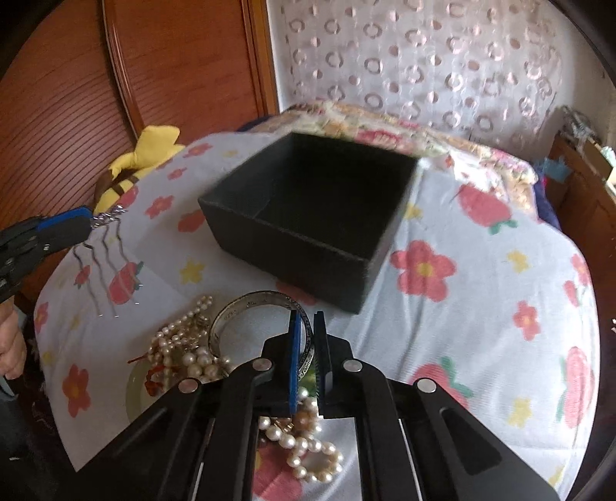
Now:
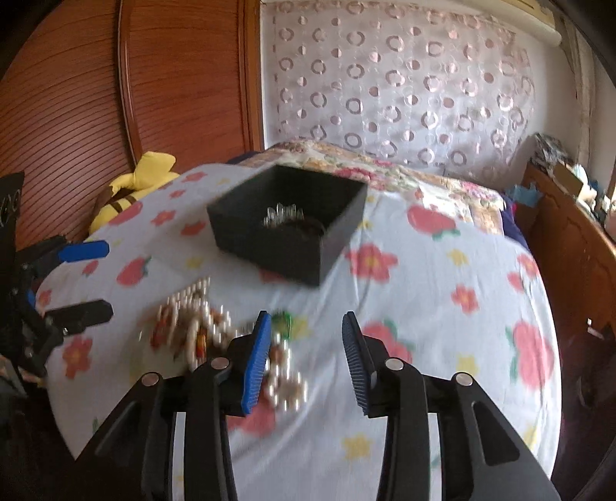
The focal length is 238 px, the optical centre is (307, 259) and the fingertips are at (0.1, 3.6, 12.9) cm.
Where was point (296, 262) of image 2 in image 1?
[330, 277]
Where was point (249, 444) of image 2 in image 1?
out of view
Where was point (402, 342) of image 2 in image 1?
[459, 387]
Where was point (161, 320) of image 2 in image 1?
[153, 361]
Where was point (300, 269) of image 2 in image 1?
[335, 290]
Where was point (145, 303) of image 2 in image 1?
[137, 332]
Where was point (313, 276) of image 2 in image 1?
[353, 301]
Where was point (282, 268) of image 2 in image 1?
[307, 283]
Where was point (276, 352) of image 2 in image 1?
[302, 415]
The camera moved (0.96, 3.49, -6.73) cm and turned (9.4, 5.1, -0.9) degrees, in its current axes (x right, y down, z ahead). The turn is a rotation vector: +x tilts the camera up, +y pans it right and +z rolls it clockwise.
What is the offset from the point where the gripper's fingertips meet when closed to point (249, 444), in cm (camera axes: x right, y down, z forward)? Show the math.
Same point in image 1: out of view, so can't triangulate
Depth by eye ≈ 11.5 cm
Right of the camera ≈ -3.7 cm
Down from the camera ≈ 11.9 cm
Offset = (right, down, depth) - fingertips = (-3.7, 11.9, 11.5) - (0.1, 3.6, 12.9) = (-3.8, 8.3, -1.4) cm
Between the fingers? no
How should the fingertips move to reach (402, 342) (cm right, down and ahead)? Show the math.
Same point in image 1: (459, 387)
Lens distortion: too large to triangulate
Depth by eye ≈ 17.1 cm
Right of the camera ≈ 7.7 cm
Down from the camera ≈ 6.6 cm
Offset = (right, down, depth) - fingertips = (7.7, 6.6, 17.1) - (0.1, 3.6, 12.9) = (7.6, 3.0, 4.2) cm
Between the fingers? no
